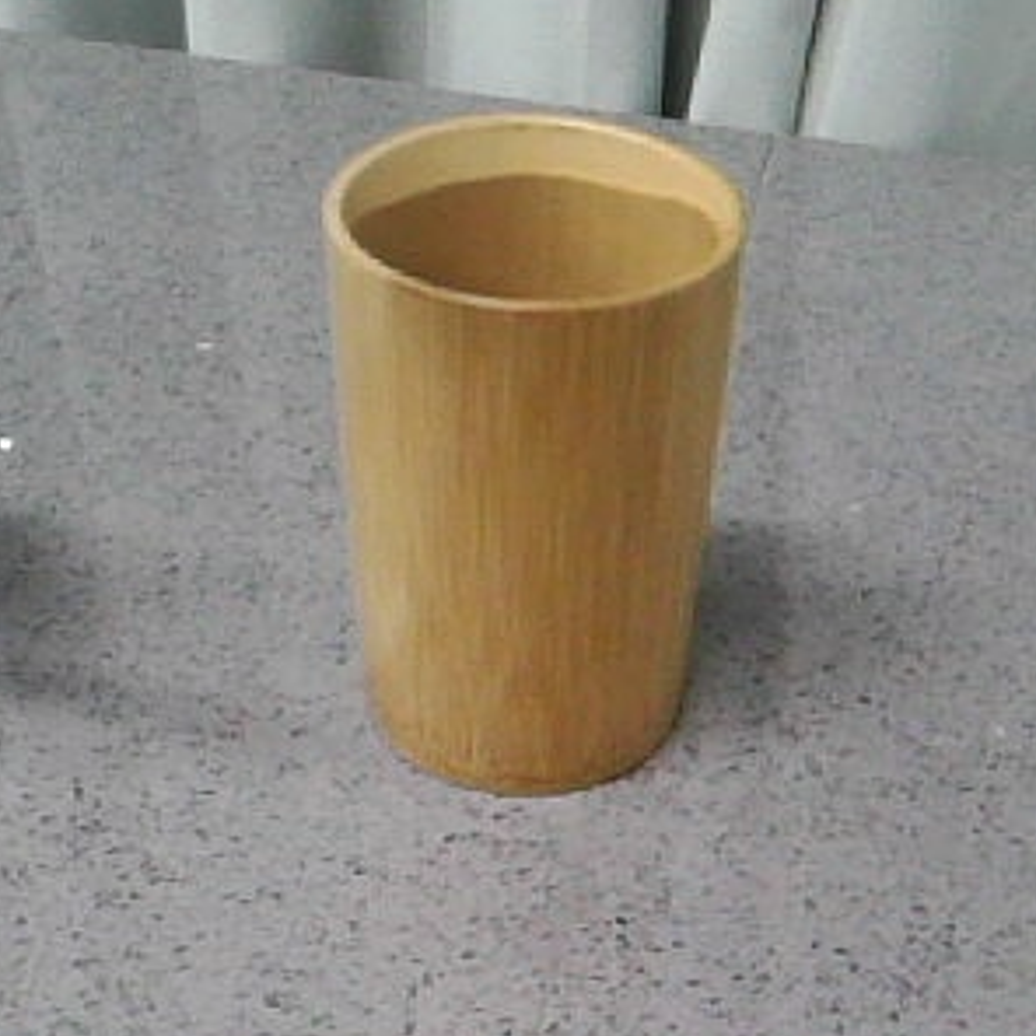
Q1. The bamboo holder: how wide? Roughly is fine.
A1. That'd be about 76 mm.

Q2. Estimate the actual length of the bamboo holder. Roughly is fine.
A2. Maybe 145 mm.

